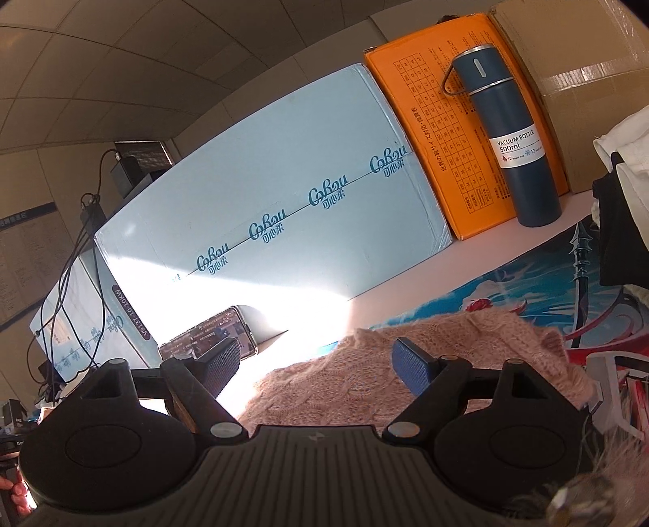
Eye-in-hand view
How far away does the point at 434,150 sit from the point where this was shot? 349 millimeters
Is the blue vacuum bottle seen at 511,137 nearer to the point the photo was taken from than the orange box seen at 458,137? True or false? true
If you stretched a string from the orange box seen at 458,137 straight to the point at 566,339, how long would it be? 291 millimeters
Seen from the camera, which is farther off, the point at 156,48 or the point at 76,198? the point at 76,198
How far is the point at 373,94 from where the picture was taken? 335 millimeters
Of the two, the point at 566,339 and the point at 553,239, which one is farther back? the point at 553,239
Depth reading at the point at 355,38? 3053 millimeters
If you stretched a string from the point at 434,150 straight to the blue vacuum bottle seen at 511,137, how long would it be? 108 millimeters
